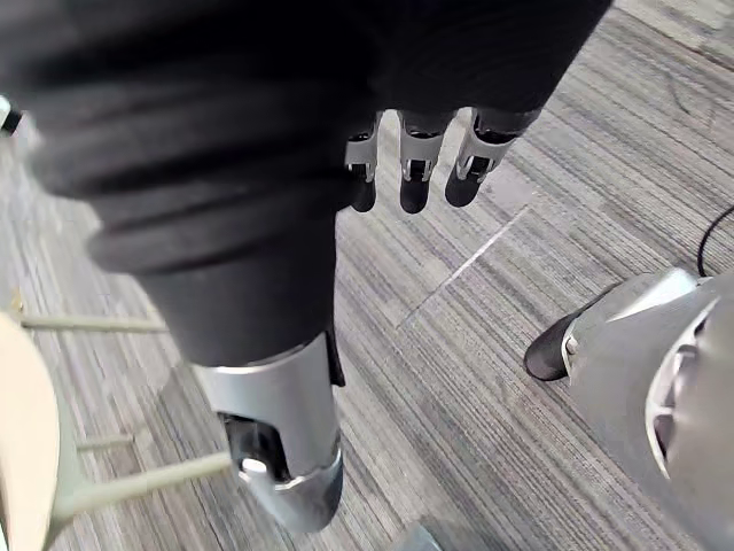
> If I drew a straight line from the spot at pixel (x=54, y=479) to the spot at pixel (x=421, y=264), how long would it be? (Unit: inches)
~22.5 inches.
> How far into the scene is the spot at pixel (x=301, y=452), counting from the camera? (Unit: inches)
~2.9 inches.
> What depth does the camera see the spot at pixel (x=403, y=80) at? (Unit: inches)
~2.4 inches.
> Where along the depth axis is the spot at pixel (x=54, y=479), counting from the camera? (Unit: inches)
~14.0 inches.
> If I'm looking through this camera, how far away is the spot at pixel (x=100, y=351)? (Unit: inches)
~41.7 inches.
